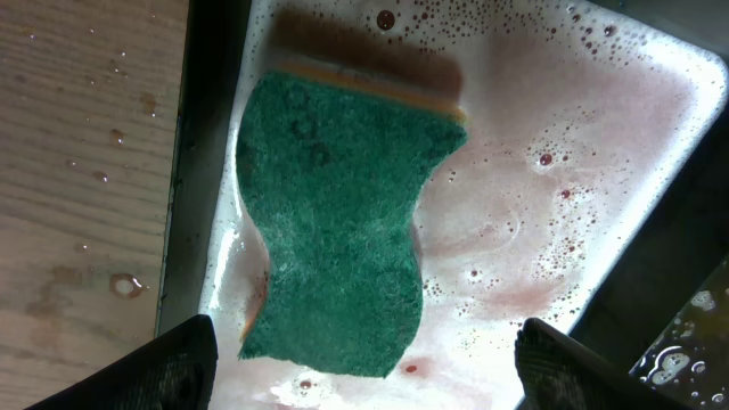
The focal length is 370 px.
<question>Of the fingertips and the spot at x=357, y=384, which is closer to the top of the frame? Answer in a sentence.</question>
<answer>The fingertips are closer to the top edge than the spot at x=357, y=384.</answer>
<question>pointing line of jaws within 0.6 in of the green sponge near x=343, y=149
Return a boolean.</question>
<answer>false</answer>
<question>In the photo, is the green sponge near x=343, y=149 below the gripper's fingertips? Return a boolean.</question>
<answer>False.</answer>
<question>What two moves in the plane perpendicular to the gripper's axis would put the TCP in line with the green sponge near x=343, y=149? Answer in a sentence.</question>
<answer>To line the gripper up with the green sponge near x=343, y=149 in its own frame, it should move 0.007 m left and 0.035 m up.</answer>
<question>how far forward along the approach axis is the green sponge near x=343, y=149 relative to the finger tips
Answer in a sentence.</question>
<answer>Only counting the approach direction, the green sponge near x=343, y=149 is forward of the fingertip plane by 0.047 m.</answer>
